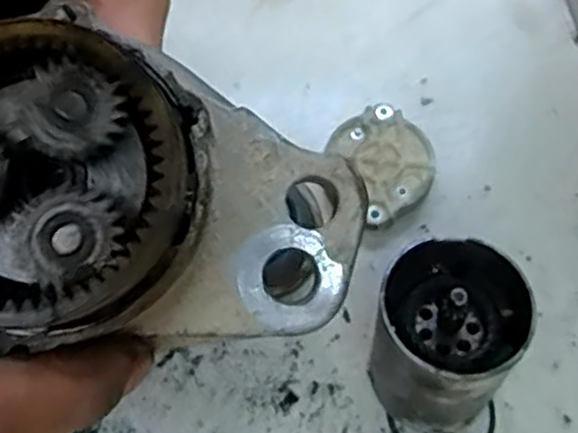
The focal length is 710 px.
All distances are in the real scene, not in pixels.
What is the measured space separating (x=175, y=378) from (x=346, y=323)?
0.330ft

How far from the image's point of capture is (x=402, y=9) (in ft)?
1.668

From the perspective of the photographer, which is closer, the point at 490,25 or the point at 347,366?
the point at 347,366

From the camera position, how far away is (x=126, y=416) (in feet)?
1.281

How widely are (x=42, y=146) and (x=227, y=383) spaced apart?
282mm

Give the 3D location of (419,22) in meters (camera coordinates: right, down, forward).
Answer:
(0.093, -0.140, 0.500)

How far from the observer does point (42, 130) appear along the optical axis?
0.136 meters

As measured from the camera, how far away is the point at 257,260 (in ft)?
0.535

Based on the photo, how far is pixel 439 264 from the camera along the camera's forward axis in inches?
13.33

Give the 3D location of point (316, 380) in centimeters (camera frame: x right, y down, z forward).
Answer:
(1.5, 8.8, 39.8)

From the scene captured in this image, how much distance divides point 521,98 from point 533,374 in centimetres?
18.3

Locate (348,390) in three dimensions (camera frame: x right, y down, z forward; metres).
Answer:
(0.032, 0.093, 0.395)

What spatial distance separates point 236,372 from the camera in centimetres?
39.9

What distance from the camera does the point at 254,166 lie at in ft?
0.542

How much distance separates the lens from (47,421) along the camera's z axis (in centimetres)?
13.1

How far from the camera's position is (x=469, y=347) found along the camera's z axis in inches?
12.86

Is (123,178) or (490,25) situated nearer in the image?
(123,178)

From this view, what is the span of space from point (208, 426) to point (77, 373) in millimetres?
263

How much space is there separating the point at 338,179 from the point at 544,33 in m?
0.398

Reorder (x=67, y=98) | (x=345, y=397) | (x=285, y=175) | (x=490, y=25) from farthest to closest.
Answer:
(x=490, y=25) → (x=345, y=397) → (x=285, y=175) → (x=67, y=98)

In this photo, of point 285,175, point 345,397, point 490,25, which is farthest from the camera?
point 490,25

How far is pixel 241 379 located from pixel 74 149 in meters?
0.281
